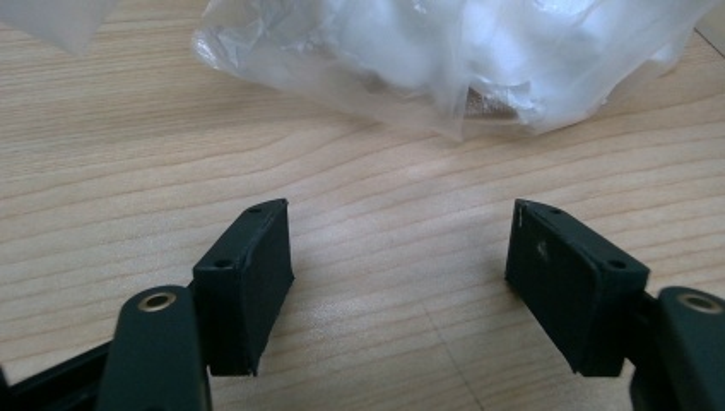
What's the range from the camera to the spot at (14, 254)?
11.0 centimetres
The spot at (277, 19) to the spot at (344, 369), how far?
10.3 centimetres
How much distance separates the camera from the spot at (518, 26)?
10.5 centimetres
Camera-wise, the spot at (204, 225) or the spot at (344, 369), which is closer?
the spot at (344, 369)
